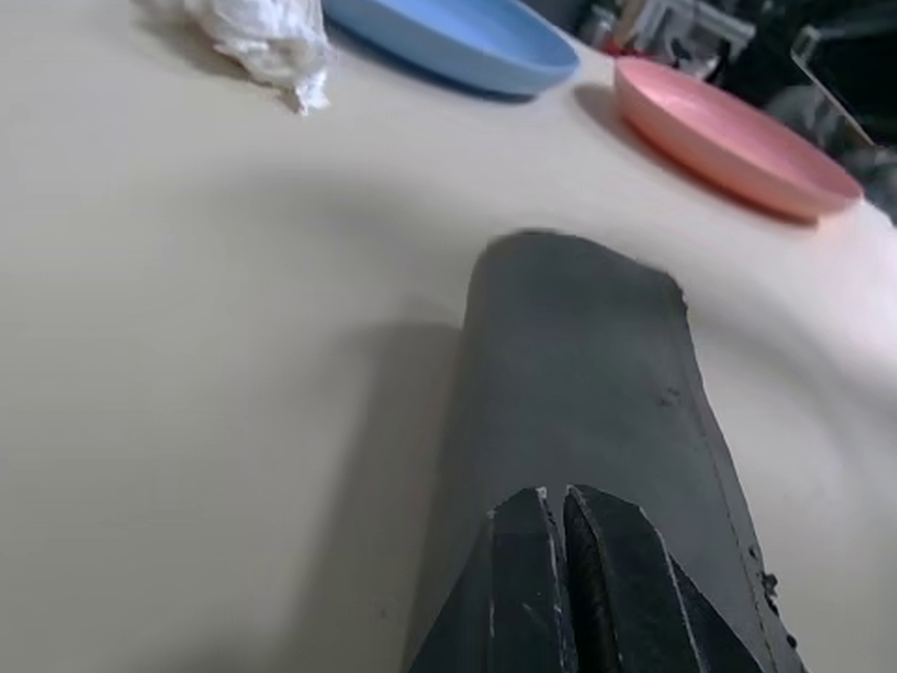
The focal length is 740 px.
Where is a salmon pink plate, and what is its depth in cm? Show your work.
Pixel: (700, 140)
Opposite edges: (615, 78), (844, 209)
Apparent size = √((844 - 615)² + (209 - 78)²) = 264 px
Real size ≈ 16.6 cm
Depth = focal length · real size / apparent size = 740 · 16.6 / 264 = 46.5 cm
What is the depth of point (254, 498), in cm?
13.4
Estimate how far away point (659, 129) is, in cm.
44.4
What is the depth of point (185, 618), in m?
0.11
